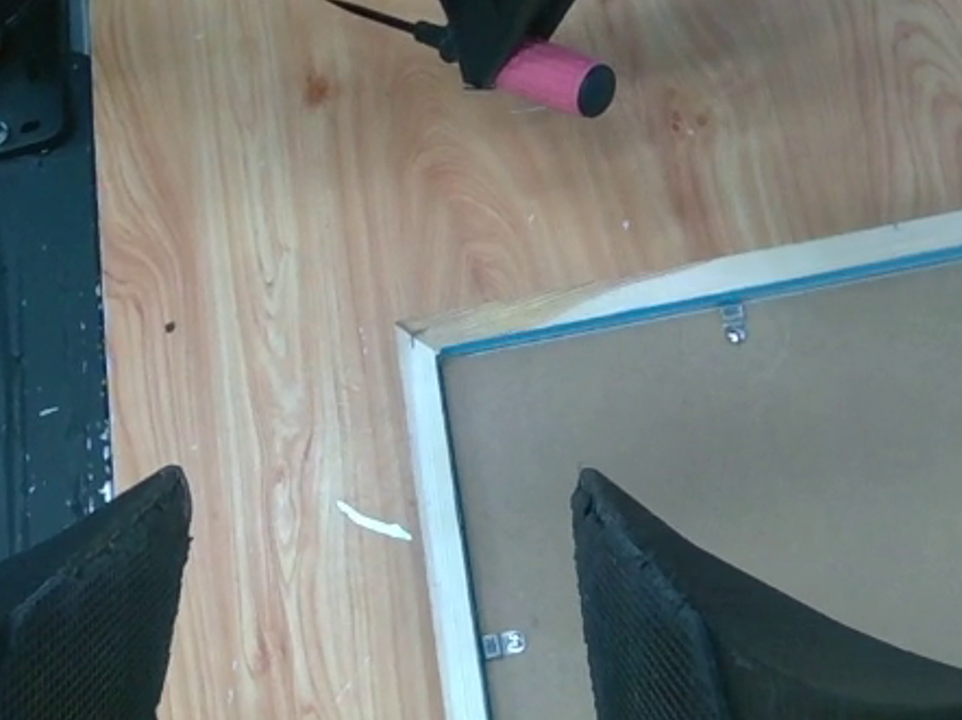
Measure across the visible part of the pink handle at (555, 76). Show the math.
Physical size ≈ 3.9 cm
Edges: (511, 60), (613, 97)
Size in the image = √((613 - 511)² + (97 - 60)²) = 109 px
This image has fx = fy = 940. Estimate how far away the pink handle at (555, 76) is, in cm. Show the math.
Distance from the camera = focal length × physical size / size in the image = 940 × 3.9 / 109 = 33.6 cm
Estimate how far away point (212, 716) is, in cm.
36.1
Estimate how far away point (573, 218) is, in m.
0.40
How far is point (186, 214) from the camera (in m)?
0.44
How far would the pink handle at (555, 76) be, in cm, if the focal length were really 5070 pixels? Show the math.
Distance from the camera = focal length × physical size / size in the image = 5070 × 3.9 / 109 = 181.4 cm
